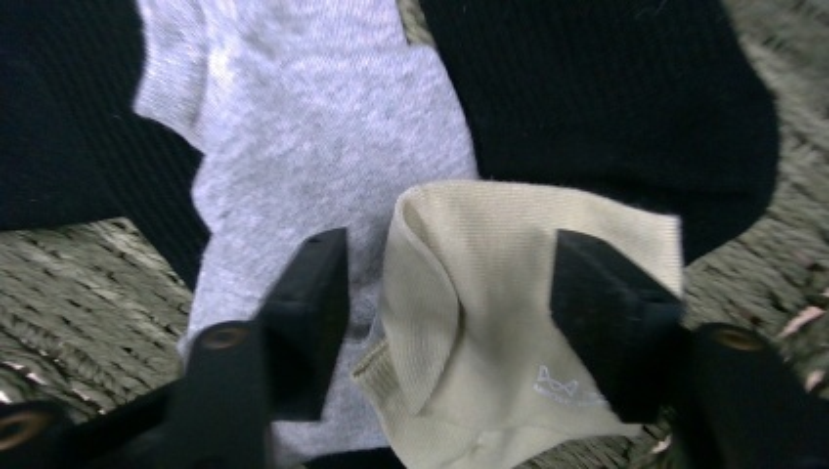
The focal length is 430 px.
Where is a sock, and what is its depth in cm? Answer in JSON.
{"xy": [614, 94], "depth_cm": 11.5}
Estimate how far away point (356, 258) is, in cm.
11.4
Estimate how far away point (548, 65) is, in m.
0.115
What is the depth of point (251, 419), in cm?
5.1
